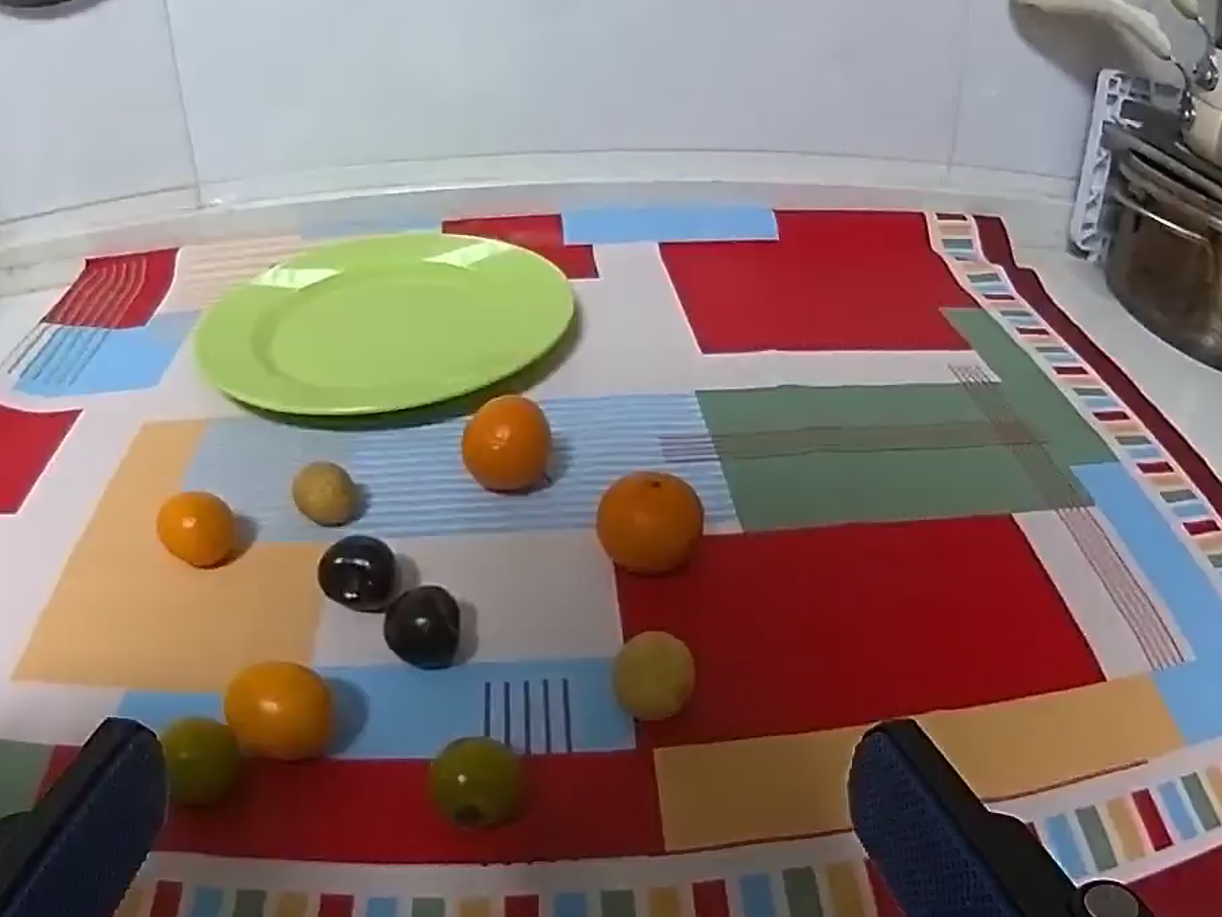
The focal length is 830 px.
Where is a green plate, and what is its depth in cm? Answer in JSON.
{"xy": [281, 345], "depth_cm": 47.1}
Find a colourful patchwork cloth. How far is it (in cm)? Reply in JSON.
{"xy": [848, 603], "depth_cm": 29.7}
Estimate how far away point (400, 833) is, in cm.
23.4
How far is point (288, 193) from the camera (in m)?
0.58
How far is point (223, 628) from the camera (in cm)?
30.4
